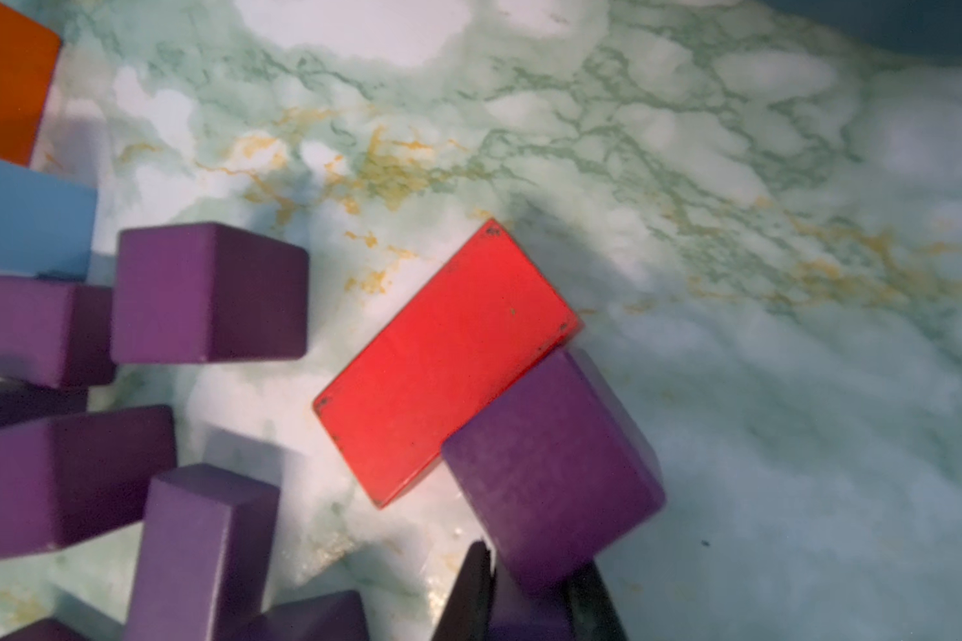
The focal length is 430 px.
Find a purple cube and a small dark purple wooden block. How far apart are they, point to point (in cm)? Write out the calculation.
Purple cube: pixel (211, 288), depth: about 9.6 cm
Small dark purple wooden block: pixel (211, 517), depth: about 10.8 cm
Offset across the image: about 5.3 cm
Depth offset = 10.8 - 9.6 = 1.2 cm
Straight-line distance = sqrt(offset across the image^2 + depth offset^2) = sqrt(5.3^2 + 1.2^2) = 5.4 cm
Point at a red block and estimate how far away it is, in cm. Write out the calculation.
Location: (486, 318)
Opposite edges: (341, 451), (538, 271)
Size in the image = sqrt((538 - 341)^2 + (451 - 271)^2) = 267 px
True size: about 6.0 cm
Depth = focal length * true size / size in the image = 430 * 6.0 / 267 = 9.7 cm
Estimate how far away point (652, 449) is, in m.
0.098
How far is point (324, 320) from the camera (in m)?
0.122
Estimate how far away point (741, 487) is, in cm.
9.5
